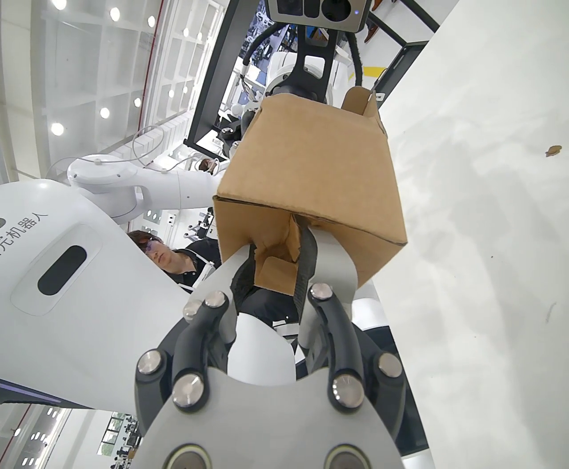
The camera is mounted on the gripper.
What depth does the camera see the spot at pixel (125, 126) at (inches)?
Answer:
That's 169.7 in.
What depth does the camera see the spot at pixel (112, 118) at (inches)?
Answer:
That's 155.7 in.
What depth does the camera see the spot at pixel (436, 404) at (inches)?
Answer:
That's 7.6 in.
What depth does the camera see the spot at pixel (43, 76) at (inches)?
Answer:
That's 99.4 in.
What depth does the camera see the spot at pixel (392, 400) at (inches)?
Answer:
That's 2.4 in.
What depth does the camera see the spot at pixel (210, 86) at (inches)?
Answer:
That's 29.2 in.
